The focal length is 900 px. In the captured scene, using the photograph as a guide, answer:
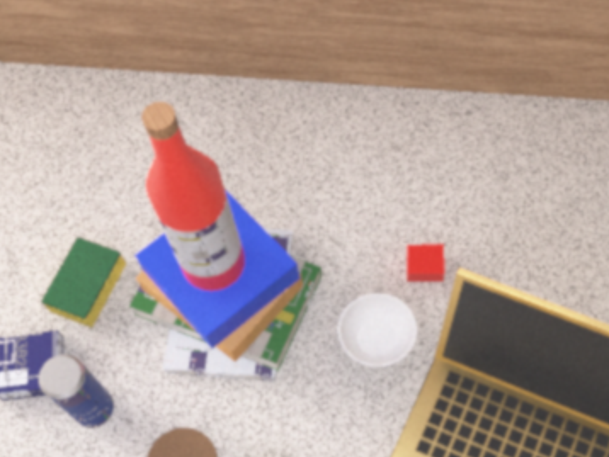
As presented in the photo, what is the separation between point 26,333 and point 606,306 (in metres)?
0.746

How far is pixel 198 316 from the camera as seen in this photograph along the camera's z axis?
3.415ft

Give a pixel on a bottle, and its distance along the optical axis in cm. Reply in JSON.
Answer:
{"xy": [191, 204], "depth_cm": 88.5}

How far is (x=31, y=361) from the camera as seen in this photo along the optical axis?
1135 mm

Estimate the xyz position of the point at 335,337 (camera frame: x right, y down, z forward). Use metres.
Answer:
(0.040, 0.141, 1.151)

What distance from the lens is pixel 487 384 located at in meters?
1.095

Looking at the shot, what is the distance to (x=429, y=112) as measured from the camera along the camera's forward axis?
1301mm

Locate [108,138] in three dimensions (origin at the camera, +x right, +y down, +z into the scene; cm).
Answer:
(-28.5, -13.0, 131.9)

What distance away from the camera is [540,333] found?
0.979m

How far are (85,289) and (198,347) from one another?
167 mm

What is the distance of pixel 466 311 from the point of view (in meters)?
1.011

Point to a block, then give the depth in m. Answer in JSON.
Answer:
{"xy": [426, 264], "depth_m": 1.160}

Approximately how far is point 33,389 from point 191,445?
0.212 meters

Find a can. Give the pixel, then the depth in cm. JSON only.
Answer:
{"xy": [77, 391], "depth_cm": 100.5}

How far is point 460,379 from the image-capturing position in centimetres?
110.0

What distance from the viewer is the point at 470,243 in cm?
119.9
